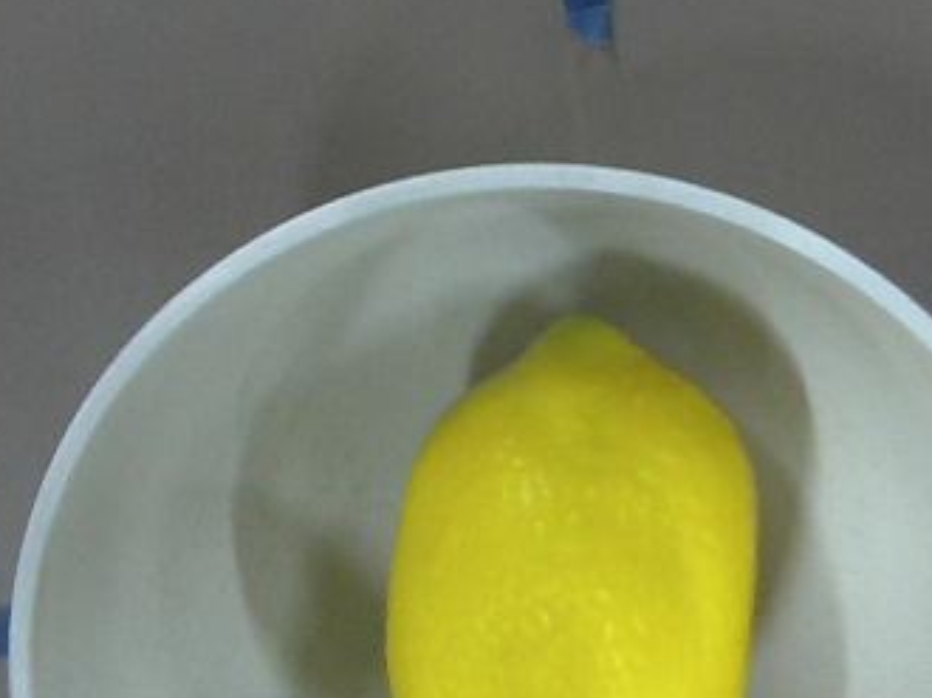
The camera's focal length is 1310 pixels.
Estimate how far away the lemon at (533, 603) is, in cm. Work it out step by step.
Physical size ≈ 5.7 cm
Edges: (388, 585), (752, 631)
Size in the image = √((752 − 388)² + (631 − 585)²) = 367 px
Depth = focal length × physical size / size in the image = 1310 × 5.7 / 367 = 20.3 cm
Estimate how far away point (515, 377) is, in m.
0.209
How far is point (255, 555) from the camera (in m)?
0.236
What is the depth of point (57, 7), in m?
0.241
